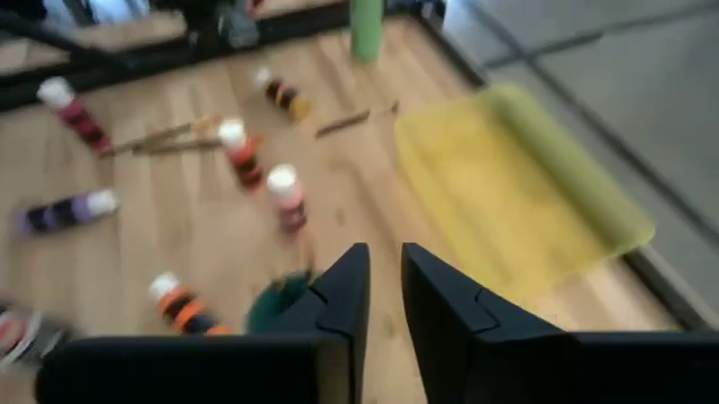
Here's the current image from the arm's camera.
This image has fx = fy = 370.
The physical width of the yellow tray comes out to 20cm.
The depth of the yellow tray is 45cm.
